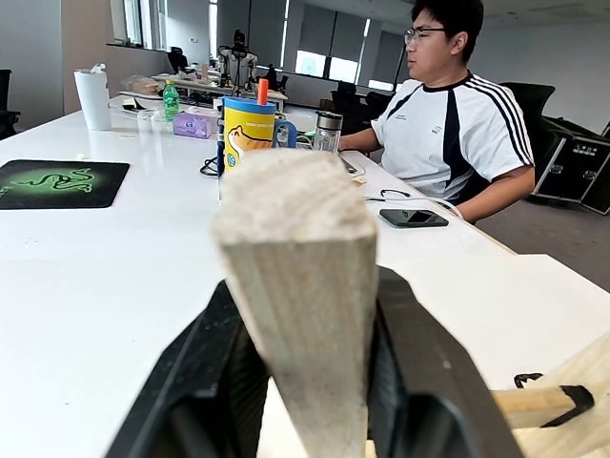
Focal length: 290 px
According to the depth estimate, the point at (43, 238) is 42.6 centimetres from the camera.
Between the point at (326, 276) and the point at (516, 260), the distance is 65.6 centimetres.
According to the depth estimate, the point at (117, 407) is 23.7 centimetres from the camera.
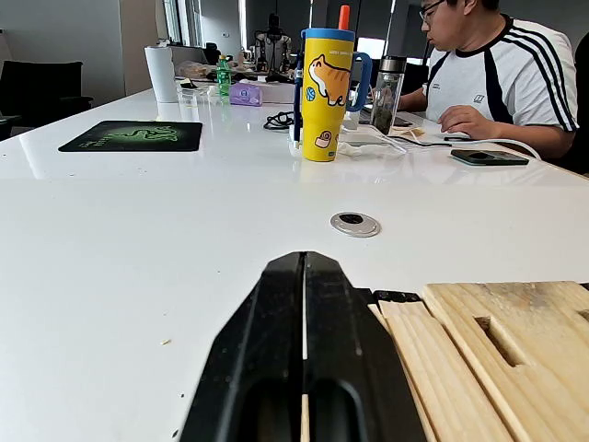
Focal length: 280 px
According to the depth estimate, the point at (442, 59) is 101.4 centimetres from the camera.
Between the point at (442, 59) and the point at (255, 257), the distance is 115.1 centimetres.
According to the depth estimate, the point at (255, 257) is 26.8 centimetres from the camera.
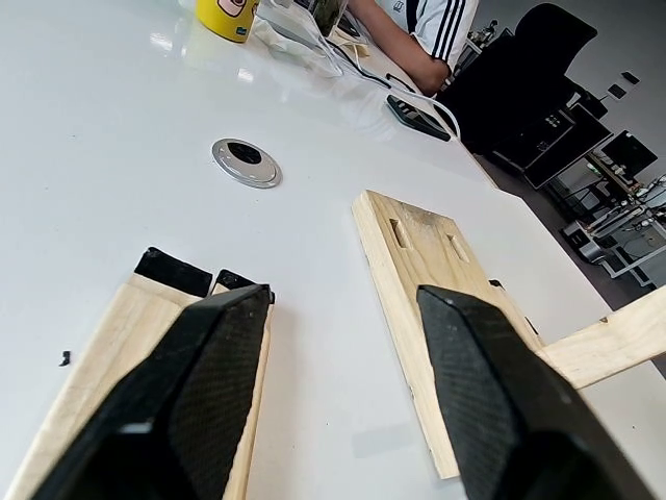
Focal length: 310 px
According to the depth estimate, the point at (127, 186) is 19.8 centimetres from the camera.
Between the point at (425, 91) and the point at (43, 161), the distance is 96.8 centimetres.
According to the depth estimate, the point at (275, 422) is 15.8 centimetres from the camera.
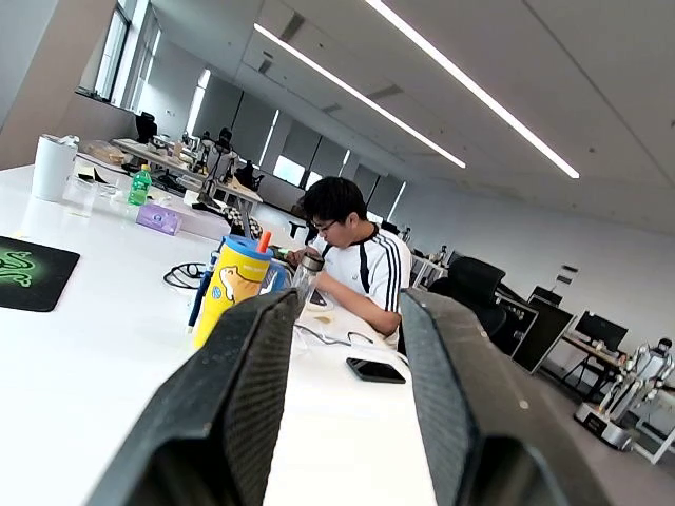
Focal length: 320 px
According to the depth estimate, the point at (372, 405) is 64.7 centimetres from the camera.
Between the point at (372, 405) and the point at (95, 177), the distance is 148.4 centimetres.
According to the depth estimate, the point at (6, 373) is 37.2 centimetres from the camera.
